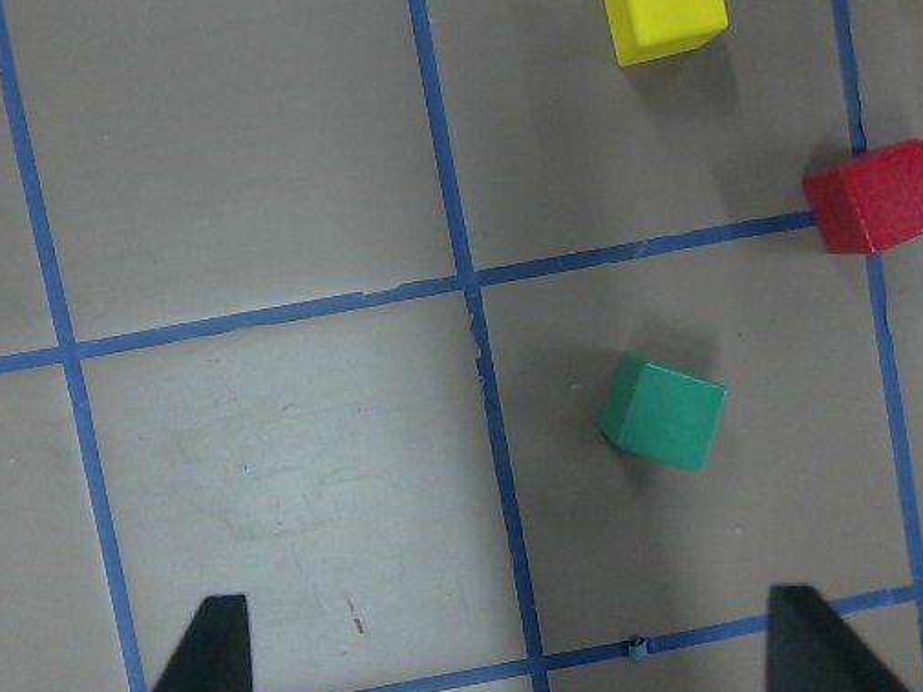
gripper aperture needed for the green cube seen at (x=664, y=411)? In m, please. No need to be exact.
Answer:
0.06 metres or so.
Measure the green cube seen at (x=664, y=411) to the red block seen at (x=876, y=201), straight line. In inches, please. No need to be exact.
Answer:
6 inches
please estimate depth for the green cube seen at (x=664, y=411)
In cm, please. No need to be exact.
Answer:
46 centimetres, roughly.
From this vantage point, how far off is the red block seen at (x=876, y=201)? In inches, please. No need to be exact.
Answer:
That's 18 inches.
